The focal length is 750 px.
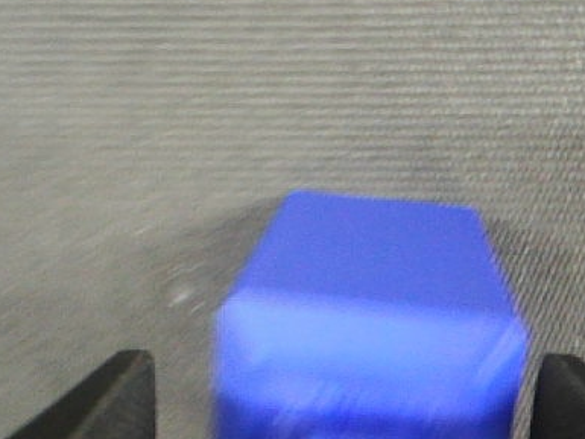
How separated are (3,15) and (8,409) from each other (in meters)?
0.098

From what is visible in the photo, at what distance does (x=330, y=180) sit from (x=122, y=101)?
5.1 cm

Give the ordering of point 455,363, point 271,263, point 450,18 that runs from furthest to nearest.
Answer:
point 450,18 → point 271,263 → point 455,363

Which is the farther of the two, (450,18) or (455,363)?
(450,18)

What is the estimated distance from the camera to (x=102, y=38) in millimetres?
172

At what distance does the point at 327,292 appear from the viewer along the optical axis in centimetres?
11.2

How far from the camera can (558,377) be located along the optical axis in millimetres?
112

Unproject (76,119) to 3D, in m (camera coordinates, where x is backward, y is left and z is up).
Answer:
(-0.178, 0.049, 0.023)

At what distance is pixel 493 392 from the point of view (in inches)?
4.17

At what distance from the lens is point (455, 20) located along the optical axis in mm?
159

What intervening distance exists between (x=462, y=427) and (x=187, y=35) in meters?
0.106

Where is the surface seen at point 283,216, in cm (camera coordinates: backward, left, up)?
(-15.2, 0.2, 0.1)

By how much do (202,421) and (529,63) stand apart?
0.385 ft

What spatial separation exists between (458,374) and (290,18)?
0.302ft

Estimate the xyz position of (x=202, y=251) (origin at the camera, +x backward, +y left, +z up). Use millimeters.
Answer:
(-181, 21, -8)

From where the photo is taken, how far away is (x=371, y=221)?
151 millimetres

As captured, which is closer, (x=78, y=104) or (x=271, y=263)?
(x=271, y=263)

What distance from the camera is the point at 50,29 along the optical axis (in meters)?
0.174

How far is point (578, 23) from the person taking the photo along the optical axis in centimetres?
15.6

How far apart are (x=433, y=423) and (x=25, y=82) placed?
0.123 metres

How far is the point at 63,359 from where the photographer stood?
19.5 cm

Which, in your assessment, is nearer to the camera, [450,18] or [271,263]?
[271,263]

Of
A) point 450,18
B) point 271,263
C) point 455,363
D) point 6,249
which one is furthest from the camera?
point 6,249
